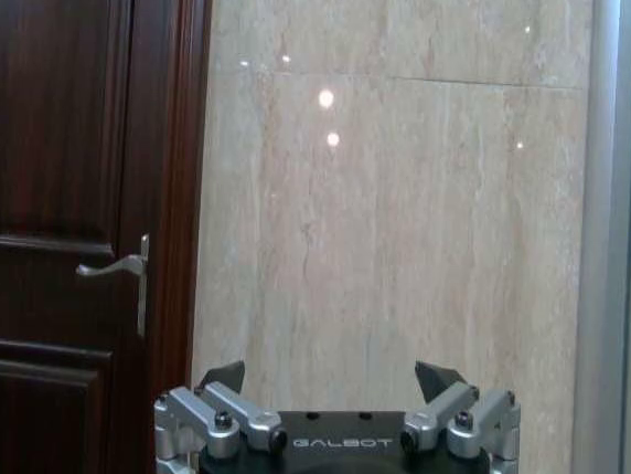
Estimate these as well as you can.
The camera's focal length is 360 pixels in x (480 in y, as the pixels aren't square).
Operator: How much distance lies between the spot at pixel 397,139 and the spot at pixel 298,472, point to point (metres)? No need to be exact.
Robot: roughly 0.42 m
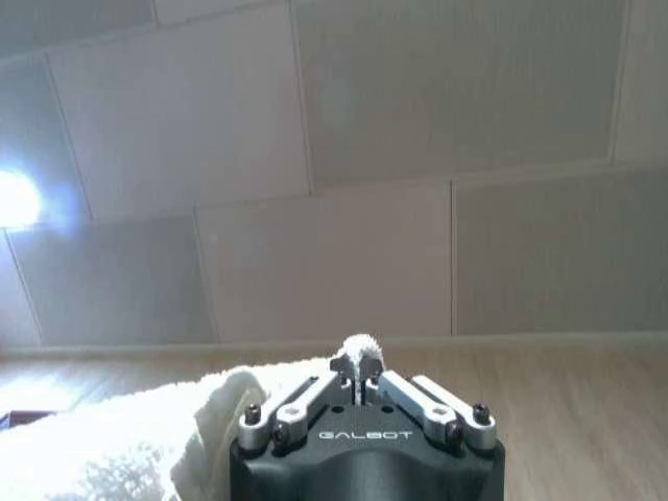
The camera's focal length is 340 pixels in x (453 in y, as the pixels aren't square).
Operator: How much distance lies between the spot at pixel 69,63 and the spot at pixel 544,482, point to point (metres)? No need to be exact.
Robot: roughly 1.16 m
